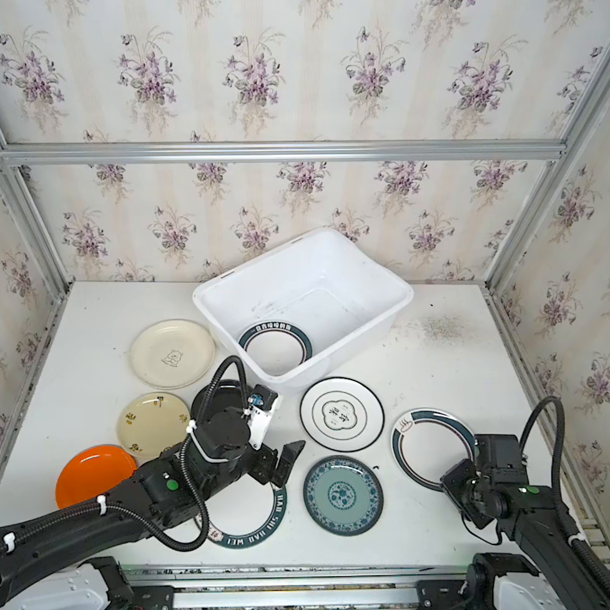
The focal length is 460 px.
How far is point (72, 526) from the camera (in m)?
0.48
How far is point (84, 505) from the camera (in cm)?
51.0
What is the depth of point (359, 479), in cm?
88.8
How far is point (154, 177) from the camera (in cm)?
108.7
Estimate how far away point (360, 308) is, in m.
1.19
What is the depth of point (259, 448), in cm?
68.5
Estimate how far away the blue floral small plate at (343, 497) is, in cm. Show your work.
True size ≈ 15.3 cm
Endpoints: (315, 525), (371, 469)
Size in the image = √((371 − 315)² + (525 − 469)²) = 79 px
Depth = focal length × true size / size in the image = 460 × 15.3 / 79 = 89.1 cm
